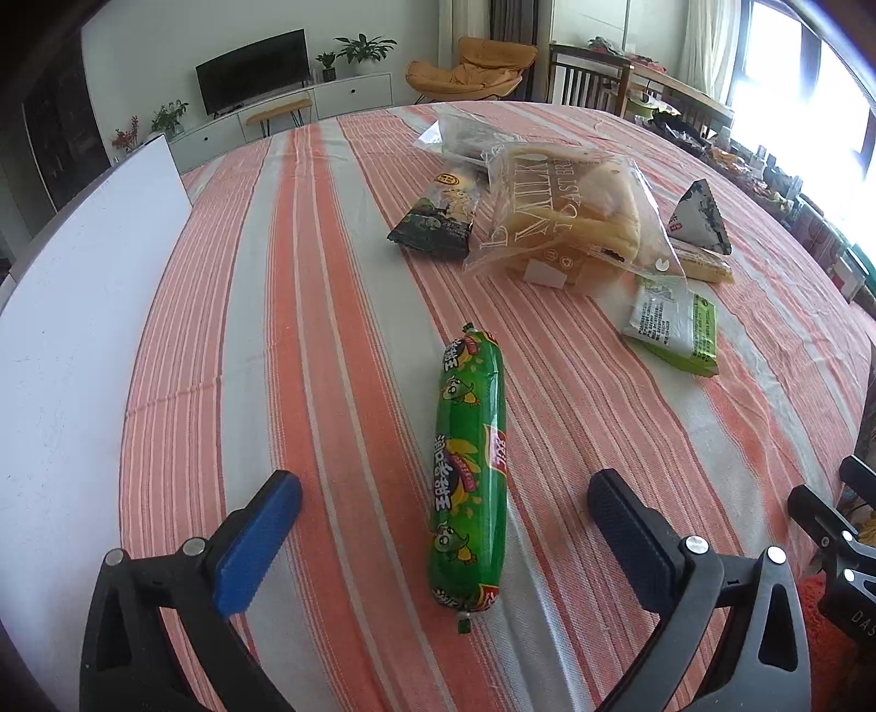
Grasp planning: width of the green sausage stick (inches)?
0.8
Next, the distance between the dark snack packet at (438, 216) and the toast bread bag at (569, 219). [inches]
3.2
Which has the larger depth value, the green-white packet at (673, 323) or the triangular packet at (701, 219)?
triangular packet
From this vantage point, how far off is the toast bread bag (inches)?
4.9
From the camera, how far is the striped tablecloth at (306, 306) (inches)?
6.2
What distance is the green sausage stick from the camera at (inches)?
3.6
